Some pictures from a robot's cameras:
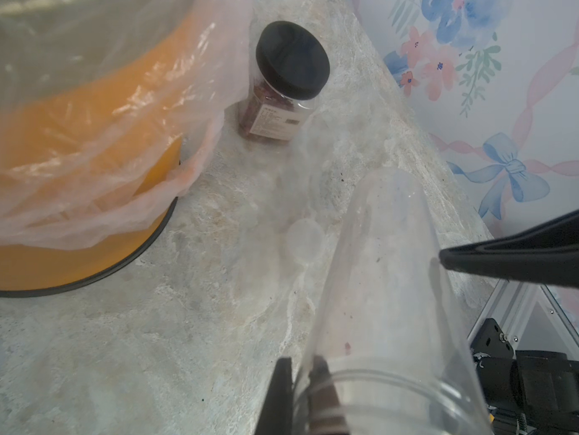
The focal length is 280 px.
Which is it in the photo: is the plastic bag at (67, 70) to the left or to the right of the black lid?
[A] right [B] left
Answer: B
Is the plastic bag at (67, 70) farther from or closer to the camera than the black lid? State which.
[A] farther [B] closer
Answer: B
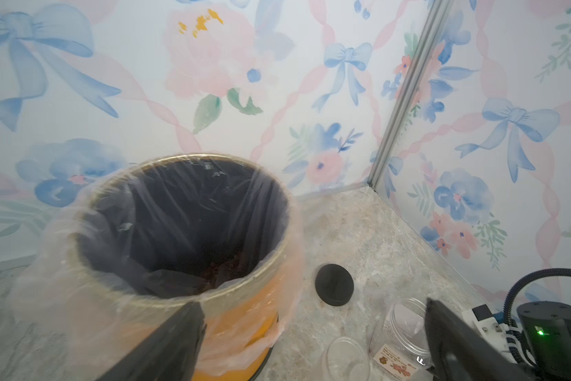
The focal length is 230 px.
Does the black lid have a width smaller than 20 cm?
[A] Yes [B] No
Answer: A
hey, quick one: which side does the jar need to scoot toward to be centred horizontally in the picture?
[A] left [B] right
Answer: A
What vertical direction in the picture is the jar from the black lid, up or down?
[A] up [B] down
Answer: B
